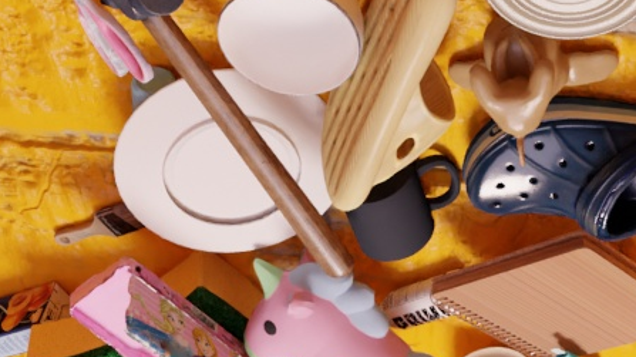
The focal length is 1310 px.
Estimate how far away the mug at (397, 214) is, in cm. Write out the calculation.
Edge pixels: (357, 241), (460, 174)
Real span ≈ 10.9 cm
Apparent span = √((460 - 357)² + (241 - 174)²) = 123 px
Distance = focal length × real span / apparent span = 1310 × 10.9 / 123 = 116.1 cm
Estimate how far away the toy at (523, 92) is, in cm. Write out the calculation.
Edge pixels: (517, 148), (618, 52)
Real span ≈ 10.6 cm
Apparent span = √((618 - 517)² + (148 - 52)²) = 139 px
Distance = focal length × real span / apparent span = 1310 × 10.6 / 139 = 99.9 cm
